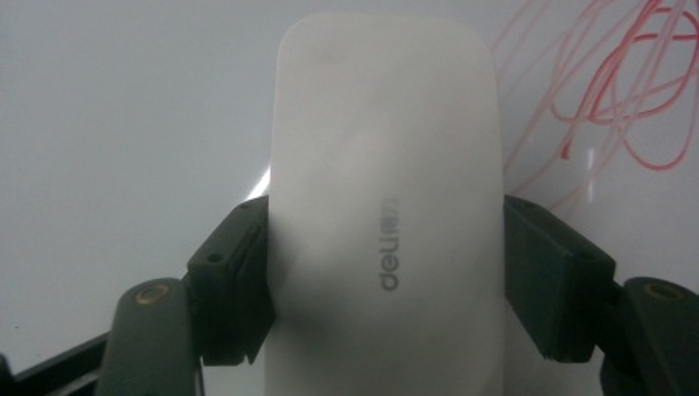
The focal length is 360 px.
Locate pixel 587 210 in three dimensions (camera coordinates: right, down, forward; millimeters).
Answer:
(83, 4, 124)

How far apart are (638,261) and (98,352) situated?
15.8cm

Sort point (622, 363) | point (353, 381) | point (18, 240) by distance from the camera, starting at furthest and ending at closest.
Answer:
point (18, 240)
point (353, 381)
point (622, 363)

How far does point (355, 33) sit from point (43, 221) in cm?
11.7

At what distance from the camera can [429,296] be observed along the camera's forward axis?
8.7cm

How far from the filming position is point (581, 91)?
129mm

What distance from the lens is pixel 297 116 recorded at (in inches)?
3.67

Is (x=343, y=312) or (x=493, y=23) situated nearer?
(x=343, y=312)

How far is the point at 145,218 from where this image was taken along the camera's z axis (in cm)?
11.8

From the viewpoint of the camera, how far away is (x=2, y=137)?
0.120 metres

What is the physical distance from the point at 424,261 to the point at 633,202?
9.1 centimetres

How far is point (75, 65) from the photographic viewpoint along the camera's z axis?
0.125 m

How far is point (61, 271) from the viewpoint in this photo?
0.115m

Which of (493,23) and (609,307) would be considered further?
(493,23)

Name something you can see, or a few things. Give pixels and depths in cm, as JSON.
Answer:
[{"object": "white eraser", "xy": [388, 207], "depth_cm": 9.0}, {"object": "red scribble", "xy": [625, 98], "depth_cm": 12.9}]

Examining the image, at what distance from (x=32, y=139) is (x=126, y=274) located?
0.189 feet

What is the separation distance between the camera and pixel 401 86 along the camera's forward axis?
9.5 cm

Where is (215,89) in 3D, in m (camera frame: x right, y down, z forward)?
(-0.048, -0.039, 0.127)
